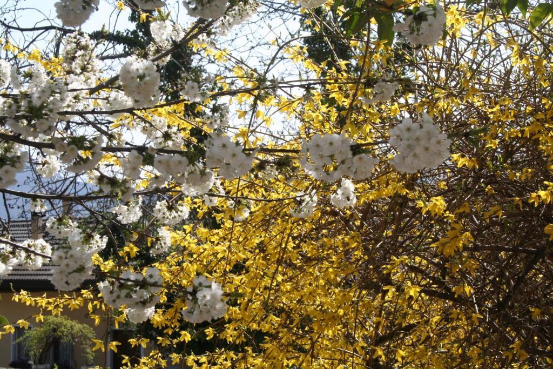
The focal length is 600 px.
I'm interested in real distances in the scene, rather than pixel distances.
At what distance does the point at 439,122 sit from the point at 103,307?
2.16m

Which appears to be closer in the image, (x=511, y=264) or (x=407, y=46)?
(x=511, y=264)

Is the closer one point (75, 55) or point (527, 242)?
point (75, 55)

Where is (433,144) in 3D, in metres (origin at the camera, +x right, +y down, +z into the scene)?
(0.52, -0.13, 1.97)

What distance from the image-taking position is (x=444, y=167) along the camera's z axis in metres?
3.85

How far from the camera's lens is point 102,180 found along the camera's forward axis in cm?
229

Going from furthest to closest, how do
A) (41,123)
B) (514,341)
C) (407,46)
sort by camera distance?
(407,46) > (514,341) > (41,123)

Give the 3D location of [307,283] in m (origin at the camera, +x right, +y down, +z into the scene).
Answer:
(0.20, 0.64, 3.88)

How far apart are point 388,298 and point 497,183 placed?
1.41 m

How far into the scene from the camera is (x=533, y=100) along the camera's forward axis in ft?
12.6

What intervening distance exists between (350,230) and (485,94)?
127cm

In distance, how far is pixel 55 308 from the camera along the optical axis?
3.95m

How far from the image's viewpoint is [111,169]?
16.3 ft

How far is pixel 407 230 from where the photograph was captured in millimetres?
3908

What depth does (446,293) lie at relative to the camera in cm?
396

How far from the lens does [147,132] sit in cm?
344

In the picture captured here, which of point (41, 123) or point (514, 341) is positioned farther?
point (514, 341)

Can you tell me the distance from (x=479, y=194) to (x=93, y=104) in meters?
2.58

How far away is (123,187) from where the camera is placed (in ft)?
7.45

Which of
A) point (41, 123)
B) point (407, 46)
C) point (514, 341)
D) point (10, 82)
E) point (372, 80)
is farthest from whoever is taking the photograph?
point (407, 46)

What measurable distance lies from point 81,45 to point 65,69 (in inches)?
5.8

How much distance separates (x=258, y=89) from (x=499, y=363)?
7.51 feet

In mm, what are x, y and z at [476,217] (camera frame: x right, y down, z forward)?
(1339, 225, 4023)
